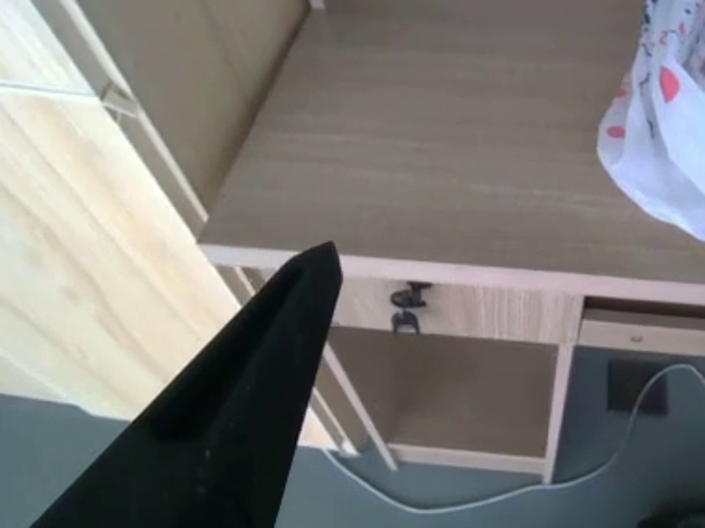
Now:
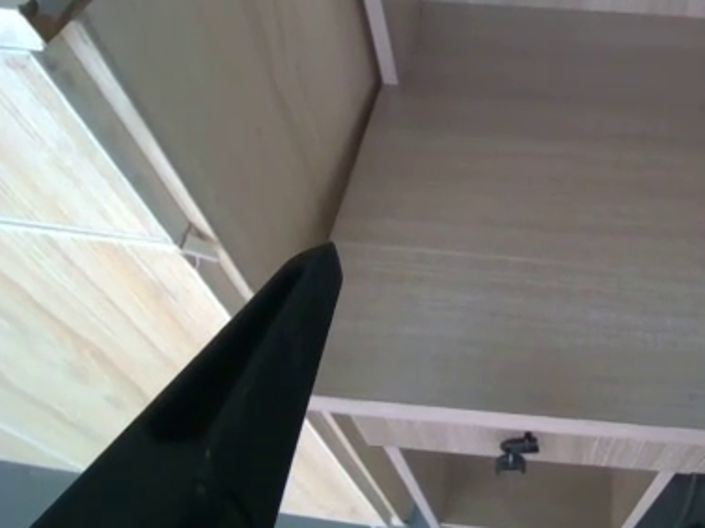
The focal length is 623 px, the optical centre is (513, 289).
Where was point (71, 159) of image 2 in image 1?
[0, 5]
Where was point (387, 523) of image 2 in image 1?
[339, 447]
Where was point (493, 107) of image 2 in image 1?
[407, 27]
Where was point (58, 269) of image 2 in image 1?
[4, 131]
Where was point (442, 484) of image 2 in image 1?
[390, 406]
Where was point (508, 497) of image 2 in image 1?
[452, 421]
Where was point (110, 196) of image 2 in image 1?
[37, 44]
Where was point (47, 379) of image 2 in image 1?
[10, 271]
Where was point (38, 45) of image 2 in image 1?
out of view
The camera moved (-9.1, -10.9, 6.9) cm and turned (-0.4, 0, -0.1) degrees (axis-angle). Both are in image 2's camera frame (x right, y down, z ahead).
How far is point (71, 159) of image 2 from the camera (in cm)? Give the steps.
In image 1: (0, 5)
Lens distortion: small
With the camera's turn undone = (0, 5) rotated by (0.4, 0, 0.1) degrees = (-1, -1)
Disparity in y = -1 - 159 = -160 px
Pixels from centre = -1 - 289 = -290 px
Depth = (focal length * move down - pixels from centre * move ahead) / disparity = (623 * (-10.9) - (-290) * 6.9) / (-160) = (-6790.7 - (-2001)) / (-160) = -4789.7 / (-160) = 29.9 cm
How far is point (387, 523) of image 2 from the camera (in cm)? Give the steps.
In image 1: (339, 447)
Lens distortion: small
With the camera's turn undone = (339, 447) rotated by (0.4, 0, 0.1) degrees = (339, 442)
Disparity in y = 442 - 523 = -81 px
Pixels from centre = 442 - 289 = 153 px
Depth = (focal length * move down - pixels from centre * move ahead) / disparity = (623 * (-10.9) - 153 * 6.9) / (-81) = (-6790.7 - 1055.7) / (-81) = -7846.4 / (-81) = 96.9 cm
